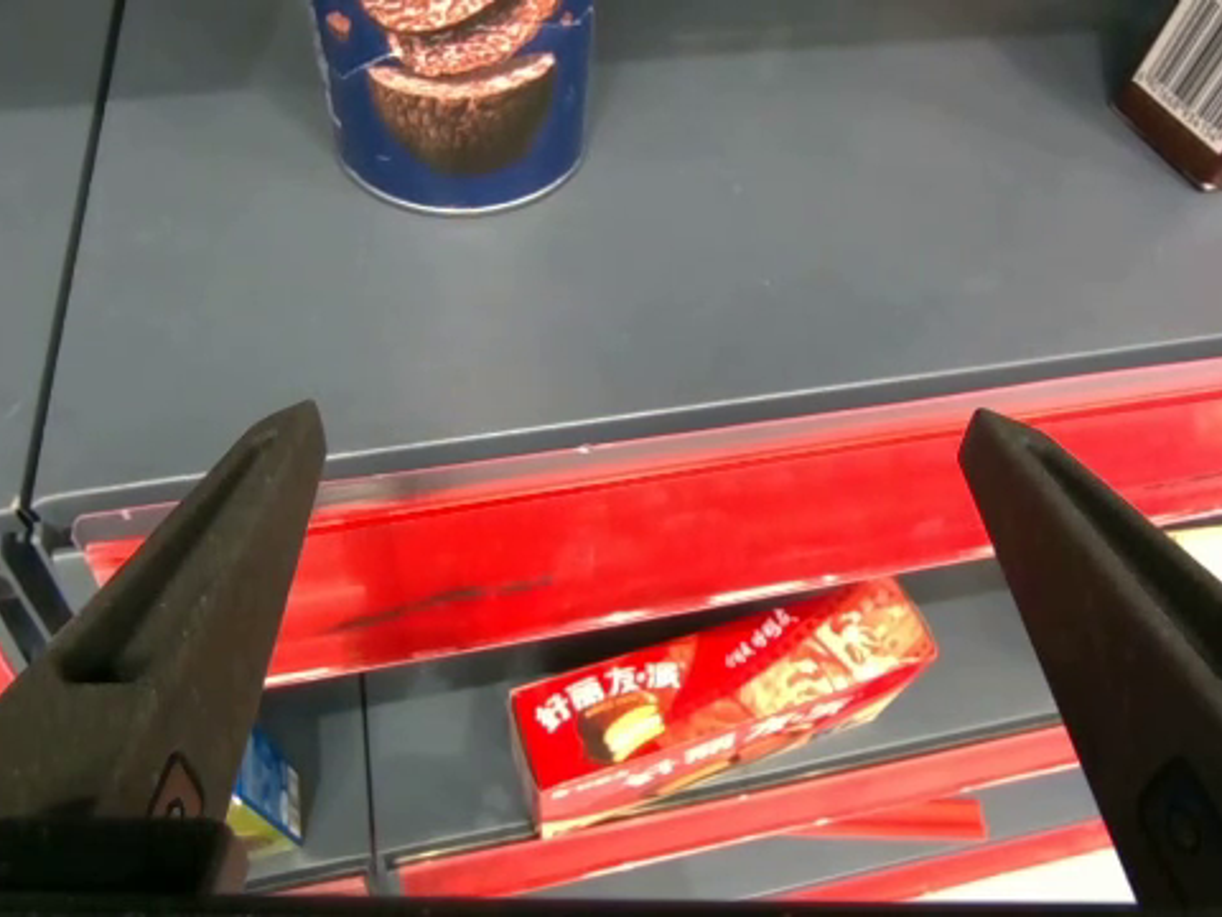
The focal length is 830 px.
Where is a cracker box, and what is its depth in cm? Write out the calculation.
Location: (647, 722)
Endpoints: (523, 765), (931, 636)
Size in pixels = √((931 - 523)² + (765 - 636)²) = 428 px
Actual size ≈ 23.0 cm
Distance = focal length · actual size / size in pixels = 830 · 23.0 / 428 = 44.6 cm
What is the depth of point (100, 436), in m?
0.169
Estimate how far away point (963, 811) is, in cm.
55.5
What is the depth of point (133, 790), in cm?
6.8
